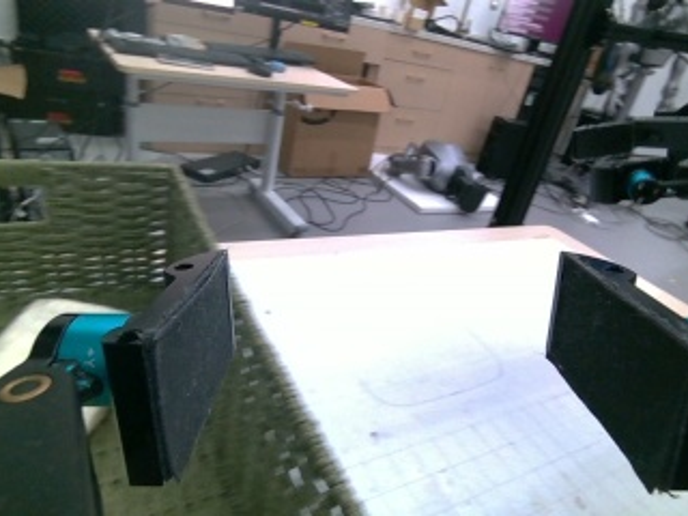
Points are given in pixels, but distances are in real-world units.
The spot at pixel column 76, row 235 and the spot at pixel column 155, row 207 are 0.063 m apart.
Of the spot at pixel column 190, row 54 and the spot at pixel column 76, row 235, the one in front from the camera's view is the spot at pixel column 76, row 235.
The distance from the camera to the spot at pixel column 345, row 140 is 2.608 m.
Seen from the camera, the spot at pixel column 155, row 207 lies at a depth of 0.384 m.
Relative to the camera, the spot at pixel column 213, row 74 is deeper than the spot at pixel column 50, row 226 by 1.055 m.
The camera is separated from the spot at pixel column 514, row 403 by 0.392 m.
